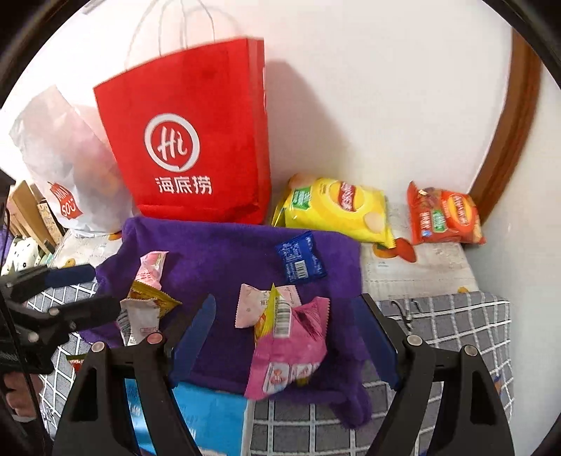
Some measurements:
Input: Which way, left or right, should you tell someone standing in front of the camera and facing it to turn so the red bag at (196,140) is straight ahead?
Output: Right.
Input: Using a heat-style depth colormap where near is light and far is dark, would the blue packet at (300,258) or the pink packet at (291,354) be the darker patch? Answer the pink packet at (291,354) or the blue packet at (300,258).
Output: The blue packet.
